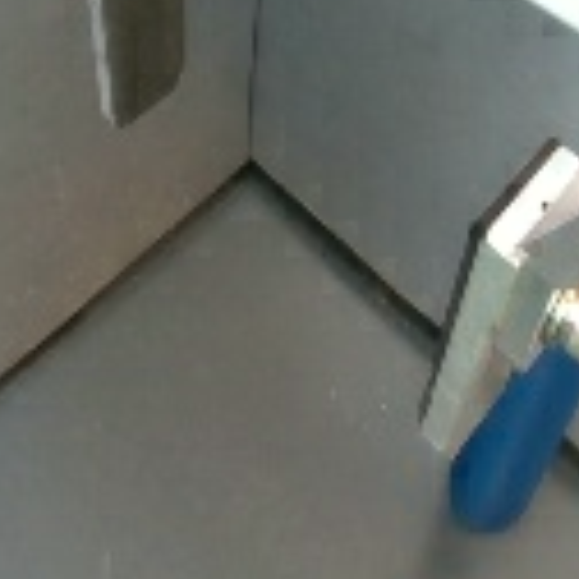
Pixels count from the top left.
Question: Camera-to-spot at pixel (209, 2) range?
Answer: 403 millimeters

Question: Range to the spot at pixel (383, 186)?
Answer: 378 millimeters

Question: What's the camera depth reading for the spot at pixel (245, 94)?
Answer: 418 millimeters

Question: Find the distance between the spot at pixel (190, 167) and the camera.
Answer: 395 millimeters

